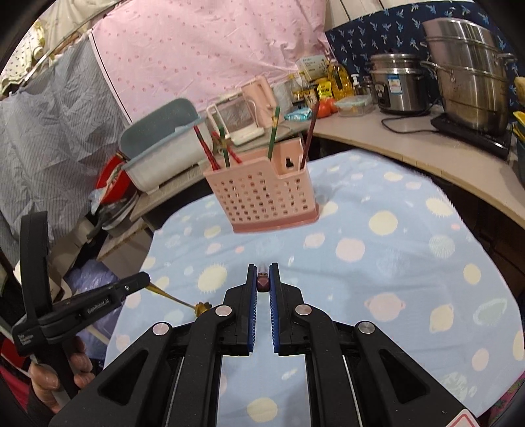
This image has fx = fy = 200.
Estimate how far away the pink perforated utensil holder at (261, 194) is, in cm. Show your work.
True size ≈ 15.9 cm
Opposite edges: (250, 151), (272, 229)
Size in the image = √((272 - 250)² + (229 - 151)²) = 81 px
Distance from the camera = focal length · true size / size in the image = 200 · 15.9 / 81 = 39.3 cm
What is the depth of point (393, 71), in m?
0.48
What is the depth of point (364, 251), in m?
0.28
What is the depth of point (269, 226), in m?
0.41
